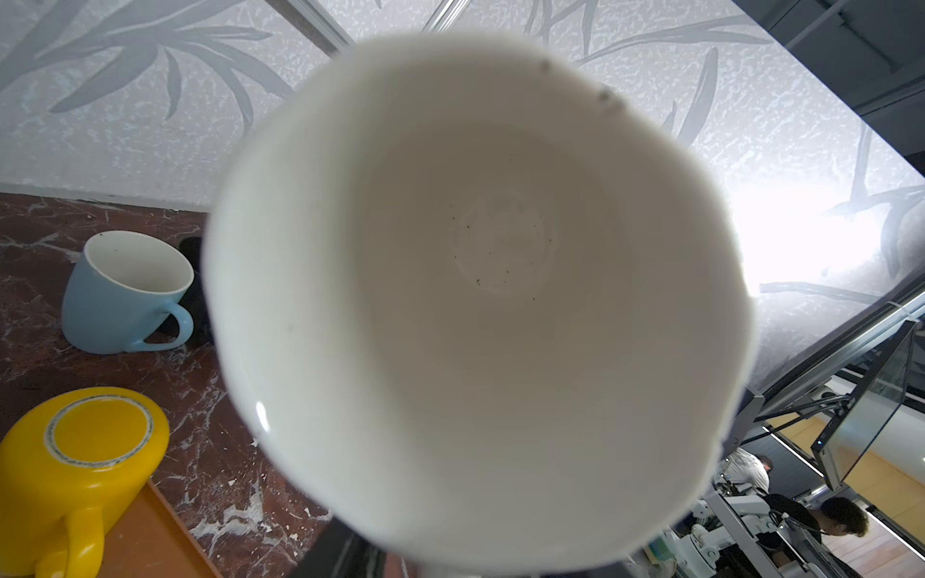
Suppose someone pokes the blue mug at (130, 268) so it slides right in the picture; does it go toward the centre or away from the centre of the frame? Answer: toward the centre
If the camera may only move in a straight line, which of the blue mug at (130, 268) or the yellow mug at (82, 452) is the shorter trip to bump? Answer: the yellow mug
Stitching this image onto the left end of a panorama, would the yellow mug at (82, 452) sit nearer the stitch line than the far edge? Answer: no
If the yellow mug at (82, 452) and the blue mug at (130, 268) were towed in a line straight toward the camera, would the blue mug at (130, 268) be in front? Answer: no
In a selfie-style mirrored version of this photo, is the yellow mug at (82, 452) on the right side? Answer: yes
